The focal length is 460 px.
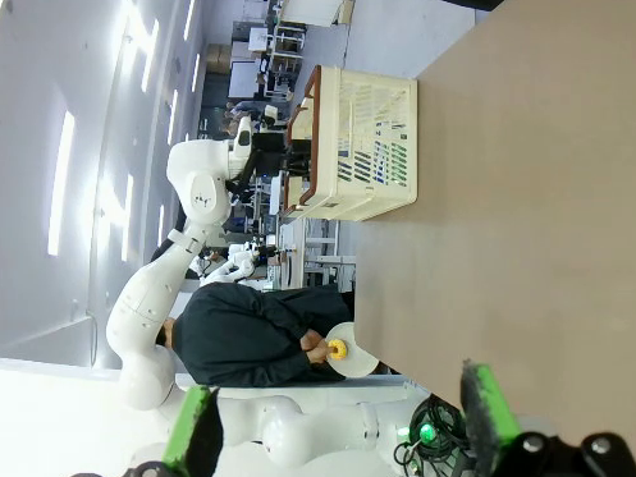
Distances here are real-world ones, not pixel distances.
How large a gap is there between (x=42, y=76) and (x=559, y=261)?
3124 mm

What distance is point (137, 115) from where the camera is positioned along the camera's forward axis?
4.172 meters

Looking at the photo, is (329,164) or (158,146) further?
(158,146)

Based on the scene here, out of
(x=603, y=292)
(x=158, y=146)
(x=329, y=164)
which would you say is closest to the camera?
(x=603, y=292)

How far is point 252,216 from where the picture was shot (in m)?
5.005

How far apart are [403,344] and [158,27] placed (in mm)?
4604

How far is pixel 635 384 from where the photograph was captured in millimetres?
330

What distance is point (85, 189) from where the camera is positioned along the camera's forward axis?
10.833ft

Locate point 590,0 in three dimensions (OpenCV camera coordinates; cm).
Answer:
(29.3, -26.6, 39.8)

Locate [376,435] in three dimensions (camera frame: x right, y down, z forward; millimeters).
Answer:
(128, 441, 967)

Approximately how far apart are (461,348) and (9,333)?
2.691 meters

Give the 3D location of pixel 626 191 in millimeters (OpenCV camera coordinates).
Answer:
(286, -47, 364)

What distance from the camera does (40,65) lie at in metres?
2.477

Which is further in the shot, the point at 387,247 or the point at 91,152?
the point at 91,152

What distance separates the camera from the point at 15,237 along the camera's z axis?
242.0 cm

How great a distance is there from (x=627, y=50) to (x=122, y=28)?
163.25 inches

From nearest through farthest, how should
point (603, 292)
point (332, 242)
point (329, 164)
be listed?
point (603, 292)
point (329, 164)
point (332, 242)

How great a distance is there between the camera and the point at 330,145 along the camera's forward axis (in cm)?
82.6

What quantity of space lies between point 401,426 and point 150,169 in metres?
4.259

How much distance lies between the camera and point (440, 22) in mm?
2493

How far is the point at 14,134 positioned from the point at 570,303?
9.514 ft

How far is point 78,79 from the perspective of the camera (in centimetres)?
300.5

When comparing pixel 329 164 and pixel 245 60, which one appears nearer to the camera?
pixel 329 164
